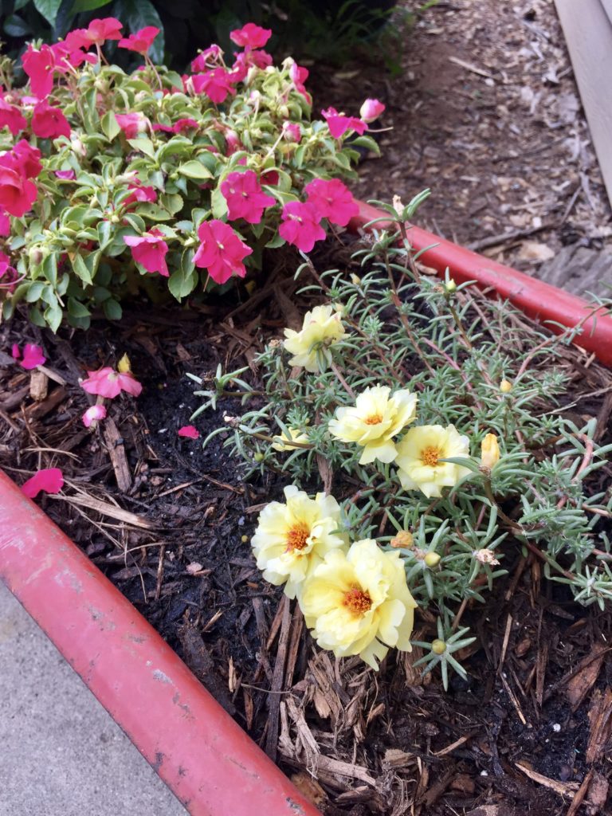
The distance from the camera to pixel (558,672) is 55.2 centimetres.
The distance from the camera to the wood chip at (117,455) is 66.1 centimetres.
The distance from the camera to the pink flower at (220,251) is 60.9 centimetres.
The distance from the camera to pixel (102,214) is 63.6 centimetres.
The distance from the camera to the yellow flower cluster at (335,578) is 48.5 centimetres.
